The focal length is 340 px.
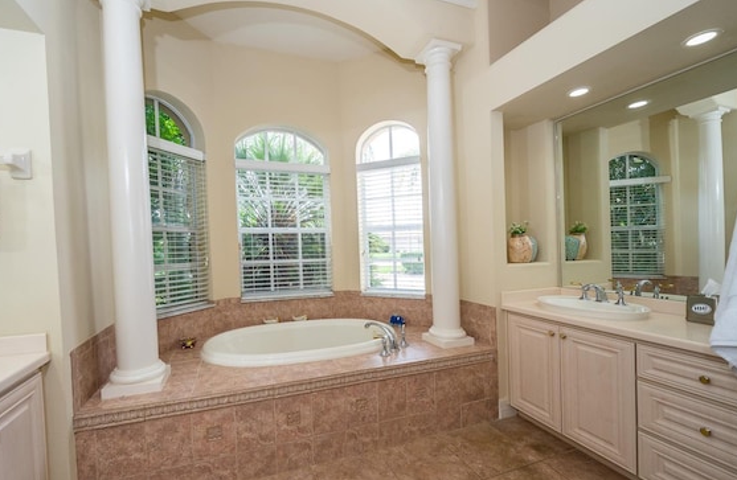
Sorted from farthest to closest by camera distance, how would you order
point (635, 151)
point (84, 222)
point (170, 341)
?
point (170, 341)
point (635, 151)
point (84, 222)

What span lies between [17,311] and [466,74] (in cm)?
311

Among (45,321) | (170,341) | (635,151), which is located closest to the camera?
(45,321)

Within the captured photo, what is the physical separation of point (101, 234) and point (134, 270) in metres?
0.39

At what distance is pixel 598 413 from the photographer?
179 cm

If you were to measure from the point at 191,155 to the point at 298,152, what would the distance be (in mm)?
1007

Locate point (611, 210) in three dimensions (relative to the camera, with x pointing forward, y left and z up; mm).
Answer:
(2316, -1646, 191)

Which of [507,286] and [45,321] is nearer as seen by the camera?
[45,321]

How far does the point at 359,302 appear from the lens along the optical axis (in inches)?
135

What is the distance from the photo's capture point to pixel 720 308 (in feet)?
4.34

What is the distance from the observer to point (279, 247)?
11.0 feet

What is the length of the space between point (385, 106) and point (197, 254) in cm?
225

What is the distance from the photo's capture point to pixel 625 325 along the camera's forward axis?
172cm

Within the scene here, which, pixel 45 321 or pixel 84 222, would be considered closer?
pixel 45 321

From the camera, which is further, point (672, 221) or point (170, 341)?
point (170, 341)

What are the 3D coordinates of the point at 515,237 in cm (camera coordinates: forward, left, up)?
(263, -114, 1)

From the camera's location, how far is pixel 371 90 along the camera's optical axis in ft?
11.2

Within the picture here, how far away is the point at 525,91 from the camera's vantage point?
7.25 ft

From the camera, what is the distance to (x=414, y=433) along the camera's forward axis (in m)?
2.17

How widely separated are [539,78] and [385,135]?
1.66m

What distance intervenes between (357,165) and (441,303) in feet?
5.49

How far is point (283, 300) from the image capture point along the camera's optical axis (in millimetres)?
3221

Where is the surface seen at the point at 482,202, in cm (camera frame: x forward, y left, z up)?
(256, -85, 27)
